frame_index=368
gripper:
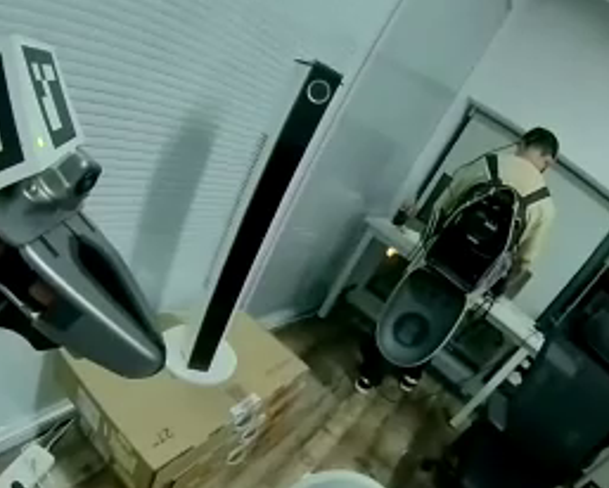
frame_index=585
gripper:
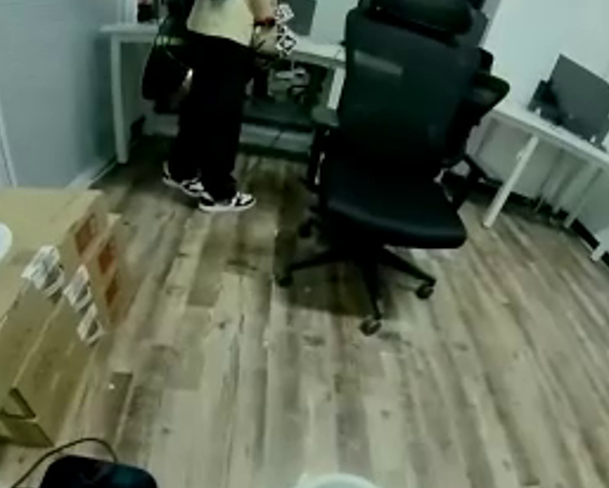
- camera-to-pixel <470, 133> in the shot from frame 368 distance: 2.8 m
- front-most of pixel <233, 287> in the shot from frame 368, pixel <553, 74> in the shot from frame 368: pixel <233, 287> in the shot from frame 368
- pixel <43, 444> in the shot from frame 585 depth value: 0.7 m
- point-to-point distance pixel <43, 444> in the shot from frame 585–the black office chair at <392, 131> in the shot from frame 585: 1.6 m
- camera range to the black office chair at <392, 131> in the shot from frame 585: 1.4 m
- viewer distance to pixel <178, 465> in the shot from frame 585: 0.8 m
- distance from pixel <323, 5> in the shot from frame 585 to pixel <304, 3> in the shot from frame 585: 0.3 m
